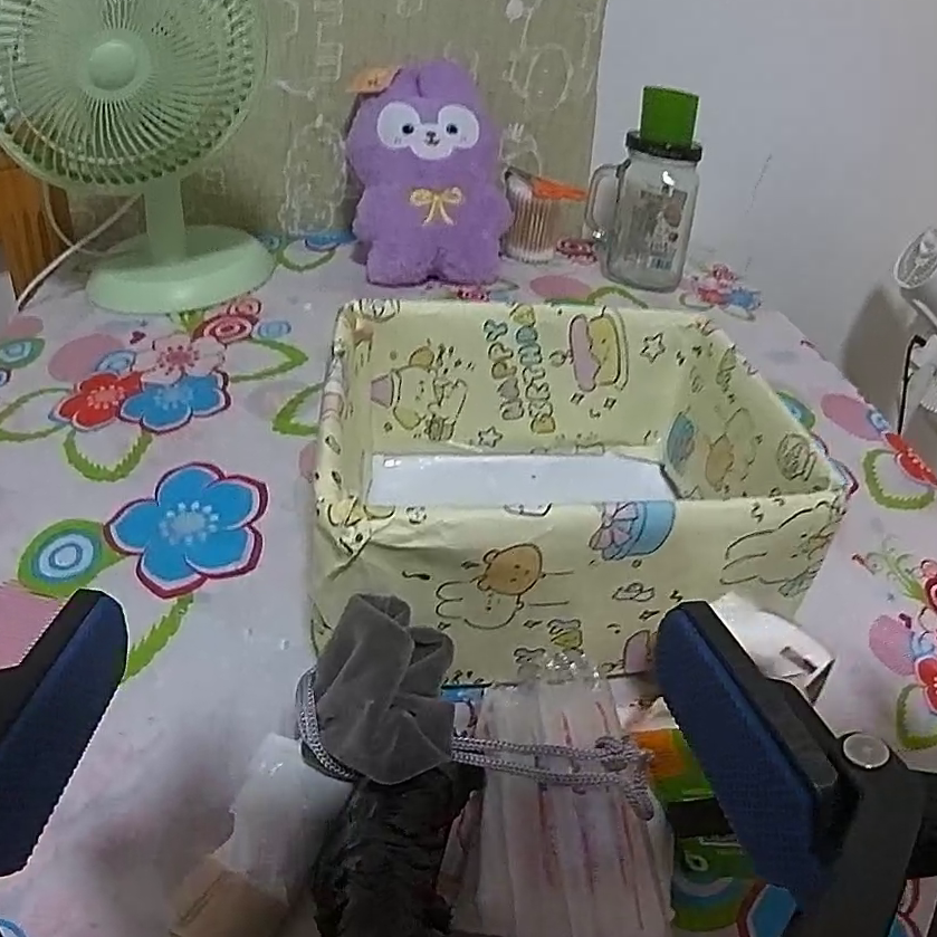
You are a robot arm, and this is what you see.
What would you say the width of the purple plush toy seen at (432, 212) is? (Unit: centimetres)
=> The purple plush toy seen at (432, 212): about 12.4cm.
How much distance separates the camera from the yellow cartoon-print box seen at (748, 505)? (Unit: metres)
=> Roughly 0.209m from the viewpoint.
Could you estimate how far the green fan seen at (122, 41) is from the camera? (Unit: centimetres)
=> About 38.6cm from the camera.
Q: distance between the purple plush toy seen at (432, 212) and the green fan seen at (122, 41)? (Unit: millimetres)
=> The distance is about 290mm.
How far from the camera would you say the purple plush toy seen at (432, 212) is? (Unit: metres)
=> I'd say 0.566m.
